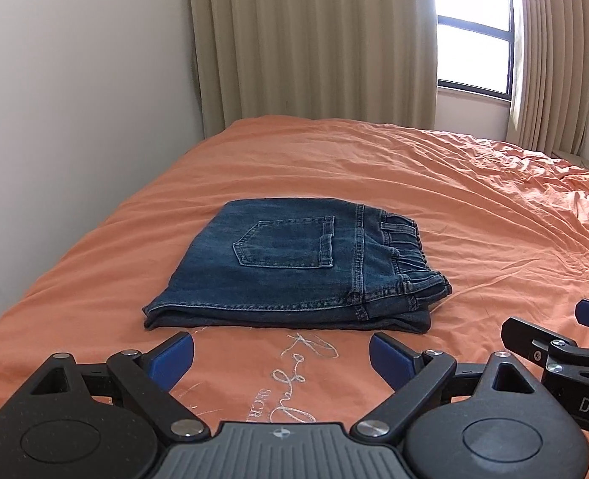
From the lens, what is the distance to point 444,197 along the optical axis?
0.588 meters

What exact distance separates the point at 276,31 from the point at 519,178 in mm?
1444

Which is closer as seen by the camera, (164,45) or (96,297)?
(96,297)

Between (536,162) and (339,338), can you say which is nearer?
(339,338)

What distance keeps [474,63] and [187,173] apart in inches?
74.93

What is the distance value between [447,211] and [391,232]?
0.715ft

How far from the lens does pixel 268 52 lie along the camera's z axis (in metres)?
1.548

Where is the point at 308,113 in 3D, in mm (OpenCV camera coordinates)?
(86, -723, 1707)

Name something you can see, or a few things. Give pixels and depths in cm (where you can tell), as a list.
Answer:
- blue denim pants (292, 269): 36.3 cm
- white wall (47, 125): 72.0 cm
- bright window (474, 41)
- orange bed sheet (469, 214): 55.7 cm

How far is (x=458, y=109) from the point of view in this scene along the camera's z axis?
1.617m

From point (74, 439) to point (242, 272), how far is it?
0.326 m

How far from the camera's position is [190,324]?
32.8 centimetres

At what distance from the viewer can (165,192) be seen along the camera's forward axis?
2.033ft

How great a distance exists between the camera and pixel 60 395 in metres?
0.056

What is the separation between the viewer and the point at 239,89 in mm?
1667

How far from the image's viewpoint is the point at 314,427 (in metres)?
0.059

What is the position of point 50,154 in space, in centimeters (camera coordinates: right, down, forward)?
(-77.3, -29.0, 75.7)

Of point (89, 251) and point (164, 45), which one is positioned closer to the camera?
point (89, 251)
